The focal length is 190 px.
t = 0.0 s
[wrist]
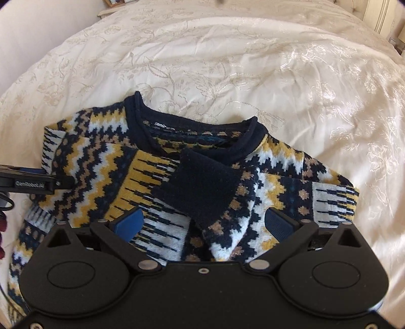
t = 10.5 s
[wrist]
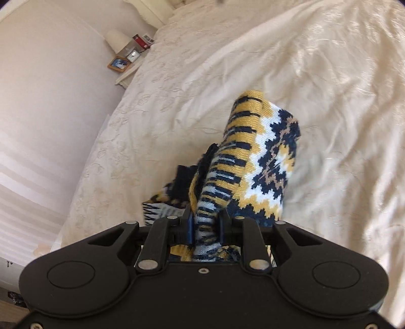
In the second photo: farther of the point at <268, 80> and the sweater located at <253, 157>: the point at <268, 80>
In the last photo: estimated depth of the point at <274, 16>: 457 millimetres
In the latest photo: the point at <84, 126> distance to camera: 1270 millimetres
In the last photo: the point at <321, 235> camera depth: 205 millimetres
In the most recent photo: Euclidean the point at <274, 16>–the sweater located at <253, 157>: 631 millimetres
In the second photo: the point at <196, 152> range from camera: 384 millimetres
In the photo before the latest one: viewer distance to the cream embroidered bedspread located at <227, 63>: 308 millimetres
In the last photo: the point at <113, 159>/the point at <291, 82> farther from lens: the point at <113, 159>
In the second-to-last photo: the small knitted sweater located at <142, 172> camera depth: 195 millimetres
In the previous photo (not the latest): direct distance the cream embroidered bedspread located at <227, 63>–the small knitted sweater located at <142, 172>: 251 millimetres
